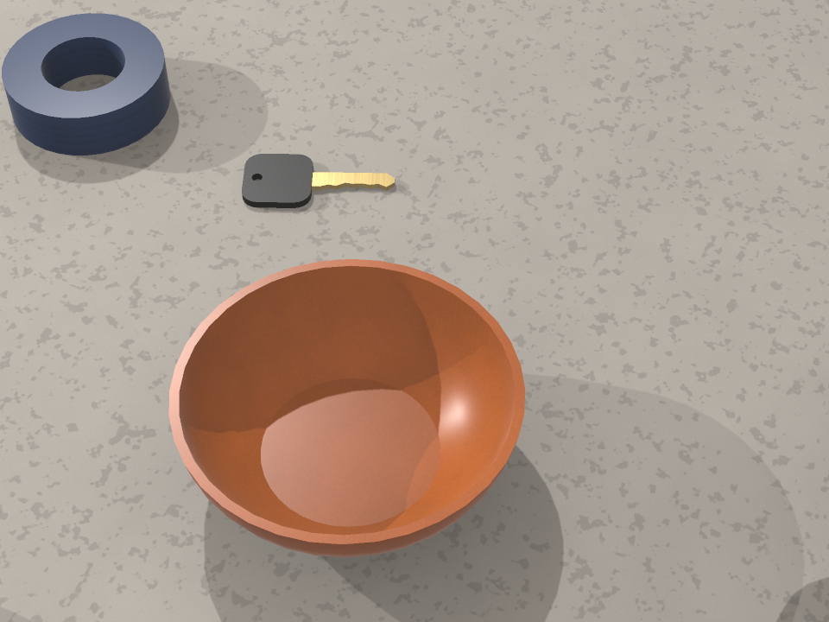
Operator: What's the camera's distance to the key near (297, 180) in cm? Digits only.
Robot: 54.2
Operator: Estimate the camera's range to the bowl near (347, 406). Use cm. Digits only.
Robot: 47.3
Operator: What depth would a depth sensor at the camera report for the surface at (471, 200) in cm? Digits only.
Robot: 53.9
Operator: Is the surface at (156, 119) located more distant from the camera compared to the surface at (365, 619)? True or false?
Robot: true
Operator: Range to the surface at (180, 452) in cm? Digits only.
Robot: 42.4
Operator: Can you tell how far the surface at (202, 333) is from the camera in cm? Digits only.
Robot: 45.3
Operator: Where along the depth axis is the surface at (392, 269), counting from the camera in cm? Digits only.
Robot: 47.0
